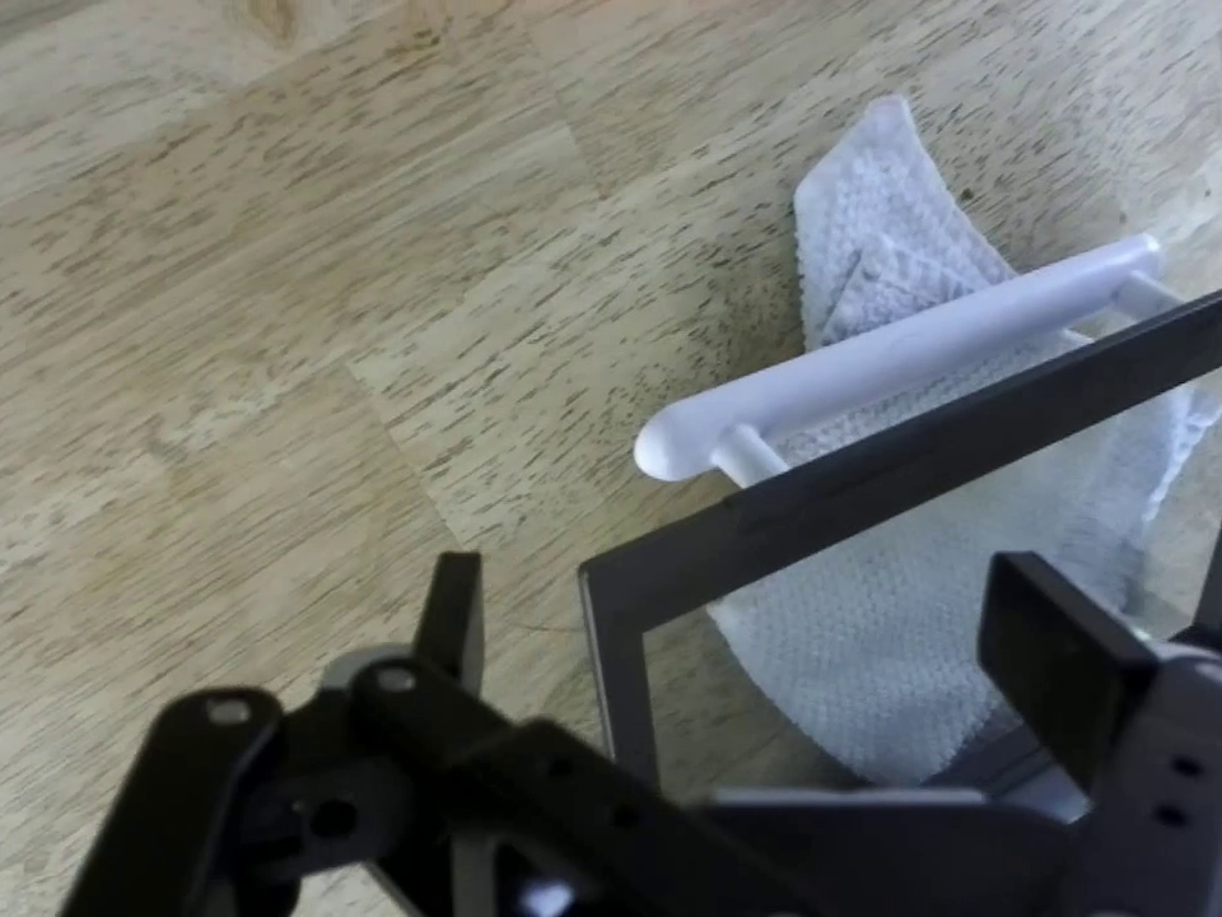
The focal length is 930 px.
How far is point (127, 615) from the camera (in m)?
0.222
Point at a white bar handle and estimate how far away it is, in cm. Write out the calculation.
Position in the image: (898, 354)
Edge pixels: (889, 324), (912, 389)
Span in the image = sqrt((912 - 889)^2 + (389 - 324)^2) = 69 px
True span: about 2.1 cm
Distance from the camera = focal length * true span / span in the image = 930 * 2.1 / 69 = 28.3 cm
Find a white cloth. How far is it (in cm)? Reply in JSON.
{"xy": [859, 217], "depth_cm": 26.9}
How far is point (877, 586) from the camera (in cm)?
29.3
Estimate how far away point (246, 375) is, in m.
0.220
